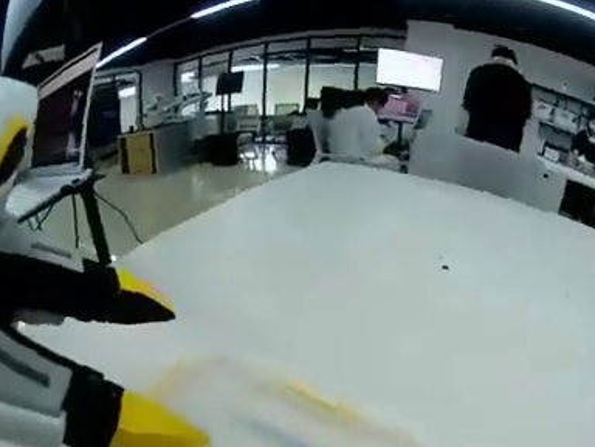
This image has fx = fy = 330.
Question: How far into the scene is the surface at (137, 210), counting from the camera in meters? Answer in a sentence.
Answer: Its depth is about 3.178 m.

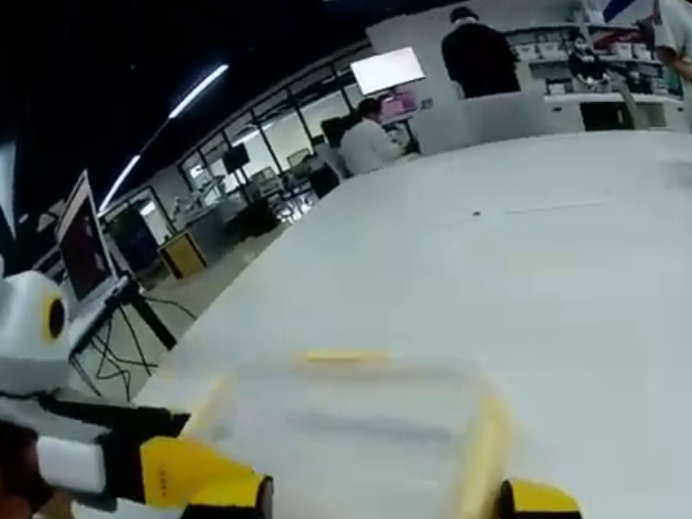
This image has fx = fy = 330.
Question: How far into the scene is the surface at (263, 255), counting from the camera in meters? Answer in a sentence.
Answer: Its depth is about 0.747 m.

